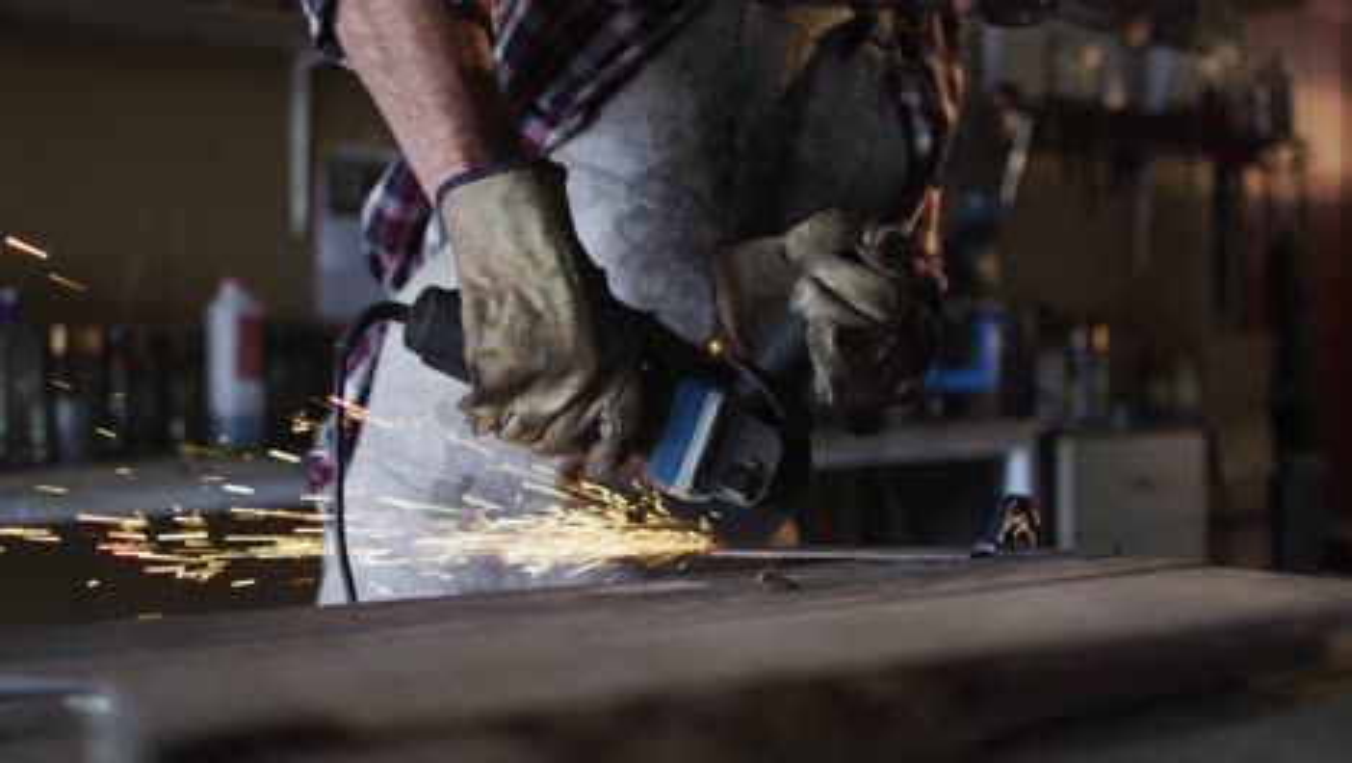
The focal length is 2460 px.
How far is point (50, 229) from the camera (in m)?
2.975
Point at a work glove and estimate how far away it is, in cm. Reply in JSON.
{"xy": [541, 322], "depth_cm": 178.0}
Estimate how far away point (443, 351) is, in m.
1.865
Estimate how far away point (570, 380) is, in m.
1.784
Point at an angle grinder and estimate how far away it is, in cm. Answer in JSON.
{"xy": [689, 417], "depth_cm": 184.7}
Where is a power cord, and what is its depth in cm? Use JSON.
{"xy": [342, 423], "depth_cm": 202.9}
